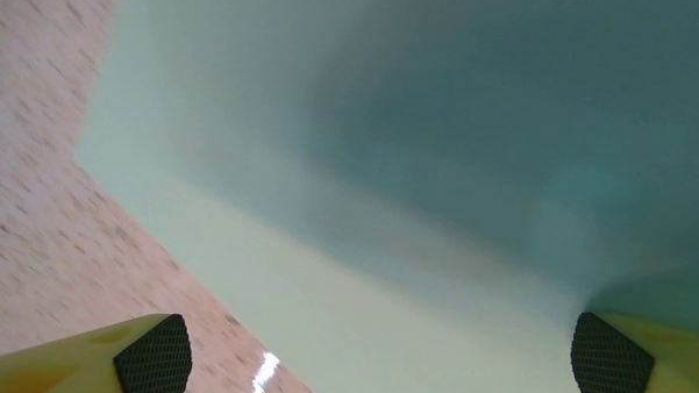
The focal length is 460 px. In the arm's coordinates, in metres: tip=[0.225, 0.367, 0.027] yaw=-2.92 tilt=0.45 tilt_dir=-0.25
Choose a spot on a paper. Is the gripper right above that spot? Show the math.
Paper: pixel (396, 106)
Where the gripper would land: (410, 292)
Error right in the image ~ -0.003 m
Error up in the image ~ 0.045 m
Image right, in the arm's axes = (cos(yaw), sin(yaw)) = (cos(-2.92), sin(-2.92)) = (-0.976, -0.220)
Image up, in the arm's axes = (-sin(yaw), cos(yaw)) = (0.220, -0.976)
Move = error right * image right + error up * image up = -0.003 * (-0.976, -0.220) + 0.045 * (0.220, -0.976) = (0.013, -0.043) m
Goal = tip + move = (0.225, 0.367) + (0.013, -0.043) = (0.238, 0.324) m
Length of the move = sqrt(0.013**2 + (-0.043)**2) = 0.045 m
Lined up (within 0.02 m)? 0.045 >= 0.02, so no
